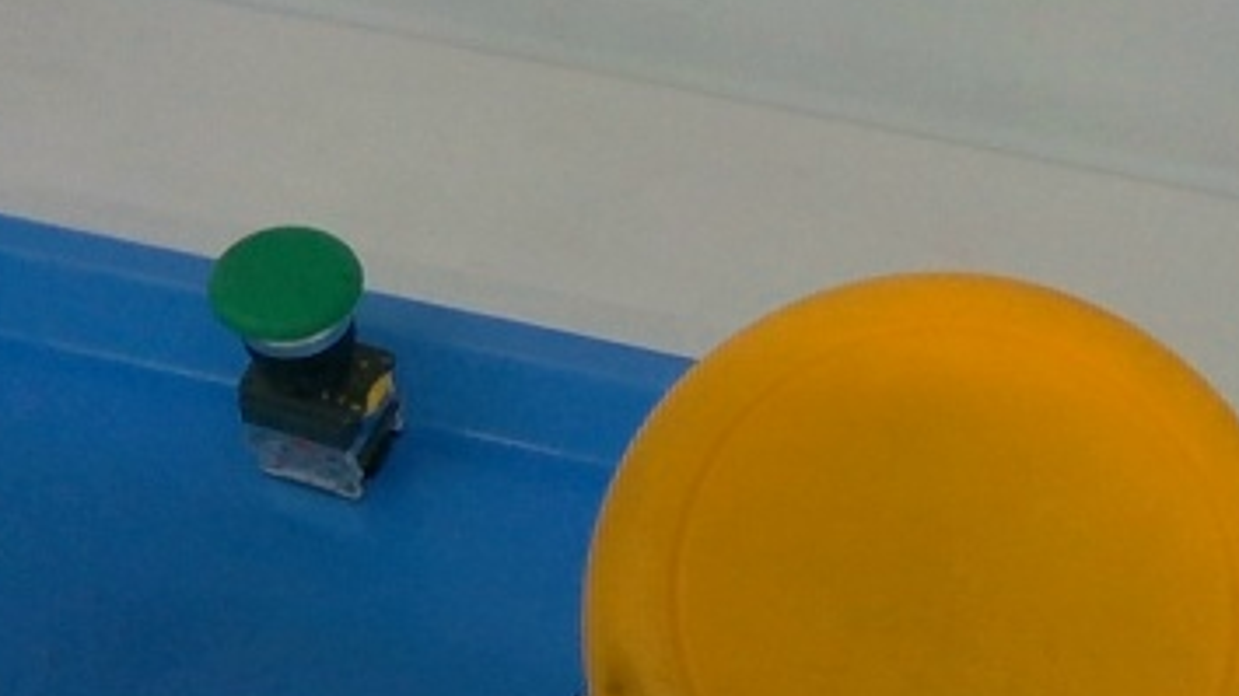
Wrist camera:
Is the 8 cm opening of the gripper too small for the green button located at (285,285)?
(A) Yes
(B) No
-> (B)
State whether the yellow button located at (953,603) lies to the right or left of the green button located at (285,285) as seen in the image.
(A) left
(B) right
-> (B)
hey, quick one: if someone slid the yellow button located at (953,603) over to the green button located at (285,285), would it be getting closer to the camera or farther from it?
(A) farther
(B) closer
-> (A)
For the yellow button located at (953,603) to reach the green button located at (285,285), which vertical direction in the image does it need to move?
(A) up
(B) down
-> (A)
